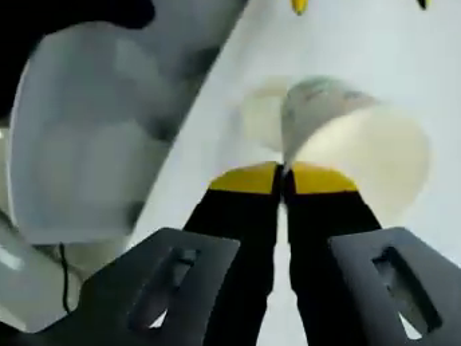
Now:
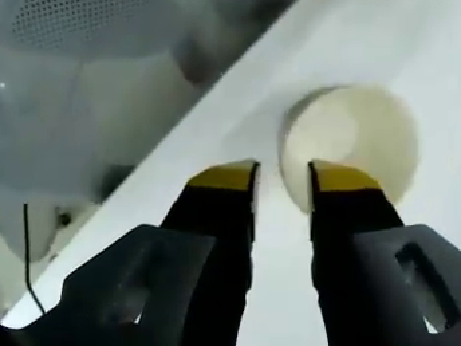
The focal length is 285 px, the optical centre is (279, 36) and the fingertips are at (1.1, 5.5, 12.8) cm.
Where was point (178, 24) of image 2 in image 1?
[138, 95]
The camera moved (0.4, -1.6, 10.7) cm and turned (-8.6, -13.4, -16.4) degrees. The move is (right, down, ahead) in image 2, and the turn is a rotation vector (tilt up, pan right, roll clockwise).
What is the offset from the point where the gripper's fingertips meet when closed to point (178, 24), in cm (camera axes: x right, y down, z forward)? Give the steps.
In image 1: (138, 95)
Lens distortion: too large to triangulate
Depth by eye ≈ 22.0 cm
Right of the camera ≈ -8.2 cm
Down from the camera ≈ -1.0 cm
Offset = (right, down, depth) − fingertips = (-8.2, -1.0, 22.0) − (1.1, 5.5, 12.8) = (-9.3, -6.5, 9.2) cm
Would the fingertips close on that exact spot? no
